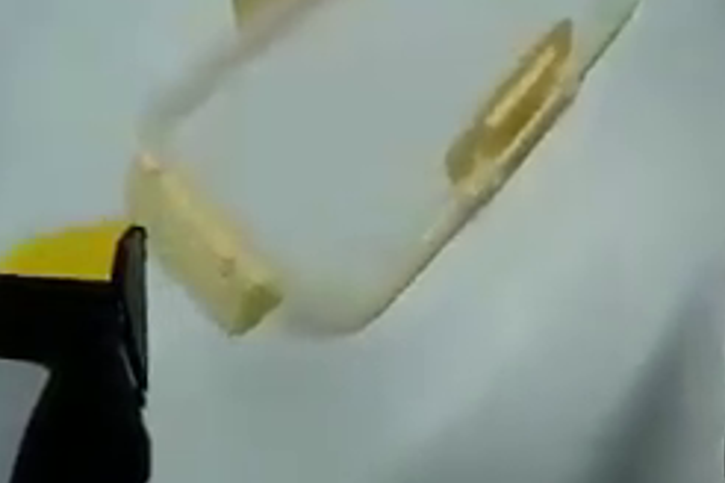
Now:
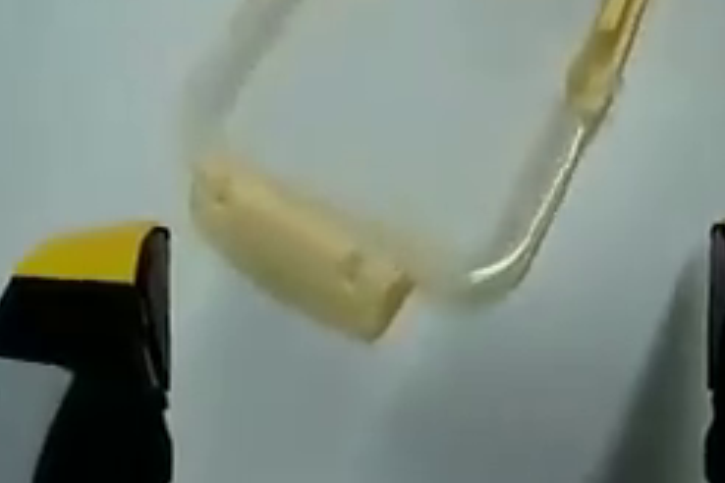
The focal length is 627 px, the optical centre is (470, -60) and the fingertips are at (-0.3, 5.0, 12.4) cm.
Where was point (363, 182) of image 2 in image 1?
[265, 204]
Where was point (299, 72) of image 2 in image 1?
[242, 105]
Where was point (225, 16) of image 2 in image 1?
[193, 49]
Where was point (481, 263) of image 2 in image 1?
[342, 294]
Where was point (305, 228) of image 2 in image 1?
[204, 226]
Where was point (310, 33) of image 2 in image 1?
[265, 81]
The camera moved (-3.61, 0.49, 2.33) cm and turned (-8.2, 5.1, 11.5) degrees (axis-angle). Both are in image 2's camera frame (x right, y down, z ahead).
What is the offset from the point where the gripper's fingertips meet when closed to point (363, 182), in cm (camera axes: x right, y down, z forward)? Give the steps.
In image 1: (265, 204)
Lens distortion: too large to triangulate
Estimated depth ≈ 16.1 cm
Right of the camera ≈ -2.9 cm
Down from the camera ≈ 6.7 cm
Offset = (right, down, depth) − fingertips = (-2.9, 6.7, 16.1) − (-0.3, 5.0, 12.4) = (-2.6, 1.7, 3.7) cm
Would the fingertips close on that exact spot? no
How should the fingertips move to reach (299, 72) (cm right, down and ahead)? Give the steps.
In image 1: (242, 105)
Lens distortion: too large to triangulate
Estimated depth ≈ 18.5 cm
Right of the camera ≈ -5.3 cm
Down from the camera ≈ 4.1 cm
Offset = (right, down, depth) − fingertips = (-5.3, 4.1, 18.5) − (-0.3, 5.0, 12.4) = (-5.0, -0.9, 6.1) cm
Would the fingertips close on that exact spot? no
